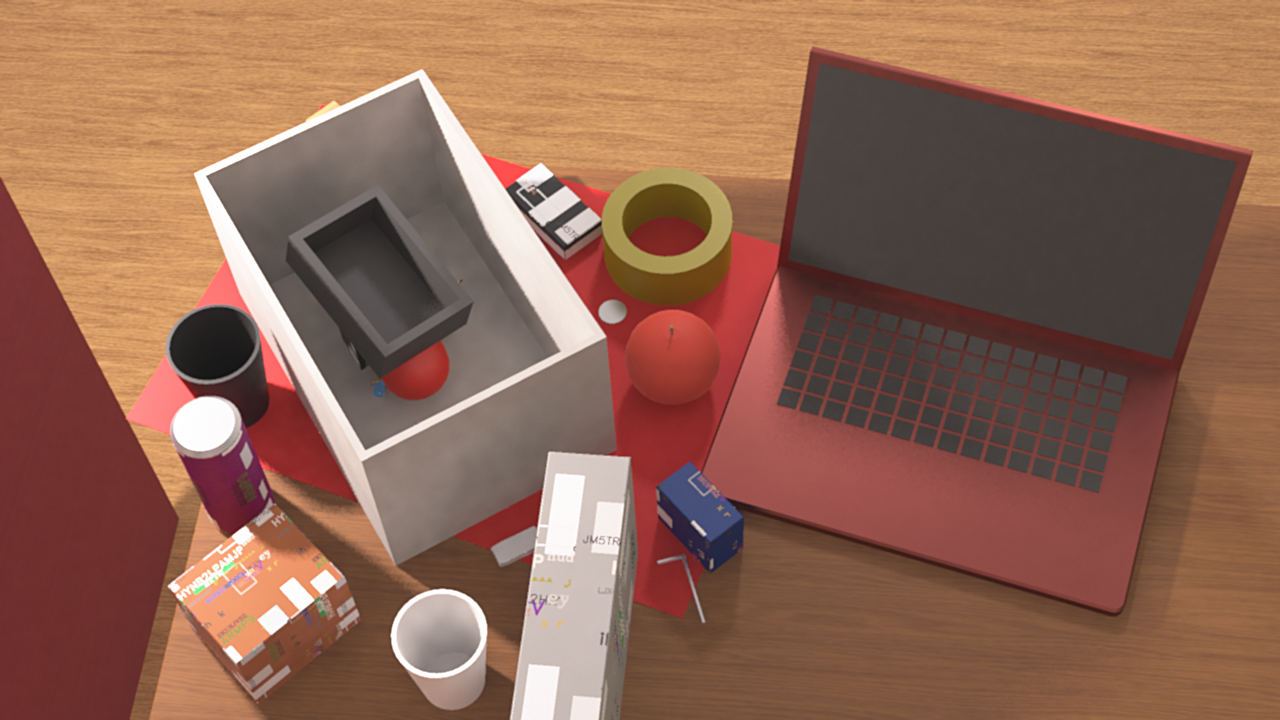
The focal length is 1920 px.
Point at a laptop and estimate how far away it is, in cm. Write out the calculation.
Pixel: (975, 328)
Opposite edges: (912, 558), (1032, 98)
Size in the image = sqrt((1032 - 912)^2 + (558 - 98)^2) = 475 px
True size ≈ 36.4 cm
Distance from the camera = focal length * true size / size in the image = 1920 * 36.4 / 475 = 147.1 cm
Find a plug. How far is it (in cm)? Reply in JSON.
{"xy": [515, 547], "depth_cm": 150.2}
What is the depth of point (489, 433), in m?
1.43
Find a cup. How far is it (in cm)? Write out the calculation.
Pixel: (443, 646)
Opposite edges: (439, 590), (439, 707)
Size in the image = 707 - 590 = 117 px
True size ≈ 9.0 cm
Distance from the camera = focal length * true size / size in the image = 1920 * 9.0 / 117 = 147.7 cm
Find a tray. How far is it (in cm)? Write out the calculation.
Pixel: (378, 280)
Opposite edges: (326, 214), (431, 345)
Size in the image = sqrt((431 - 326)^2 + (345 - 214)^2) = 168 px
True size ≈ 13.4 cm
Distance from the camera = focal length * true size / size in the image = 1920 * 13.4 / 168 = 153.1 cm
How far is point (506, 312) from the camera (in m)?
1.62
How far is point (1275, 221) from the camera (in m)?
1.65
